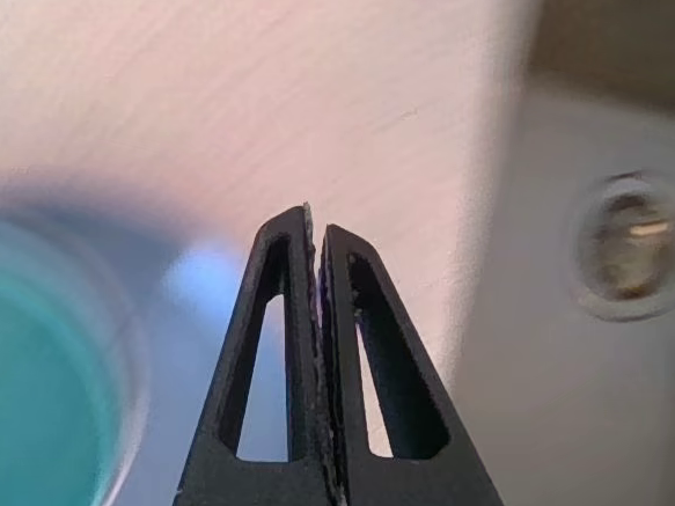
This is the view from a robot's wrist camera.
Can you tell me whether the point at <342, 127> or the point at <29, 236> is closer to the camera? the point at <29, 236>
Determine whether the point at <20, 452> is located at a distance greater than 50 centimeters from the camera. no
From the camera, how far is the point at <362, 196>? Measure in centimeters. approx. 33.3 centimeters
